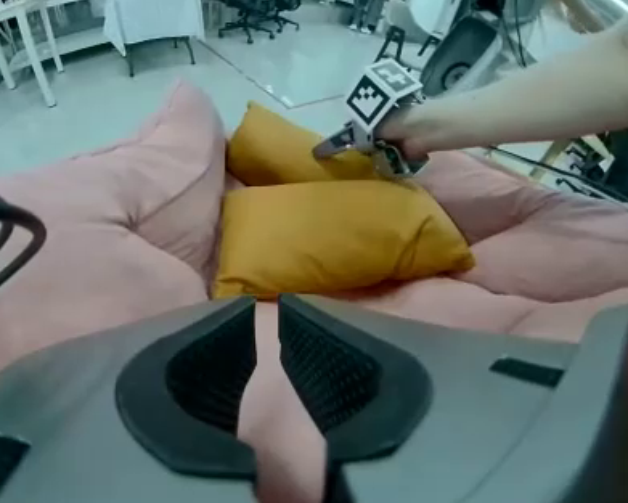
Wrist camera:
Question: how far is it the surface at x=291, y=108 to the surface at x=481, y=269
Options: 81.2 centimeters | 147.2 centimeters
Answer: 147.2 centimeters

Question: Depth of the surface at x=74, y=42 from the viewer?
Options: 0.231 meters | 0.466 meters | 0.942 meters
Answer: 0.942 meters

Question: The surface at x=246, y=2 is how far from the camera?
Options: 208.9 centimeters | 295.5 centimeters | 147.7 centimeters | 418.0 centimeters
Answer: 147.7 centimeters

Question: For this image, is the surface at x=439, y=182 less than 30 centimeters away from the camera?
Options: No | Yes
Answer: No

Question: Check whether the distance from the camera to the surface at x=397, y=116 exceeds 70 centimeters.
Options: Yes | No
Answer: No

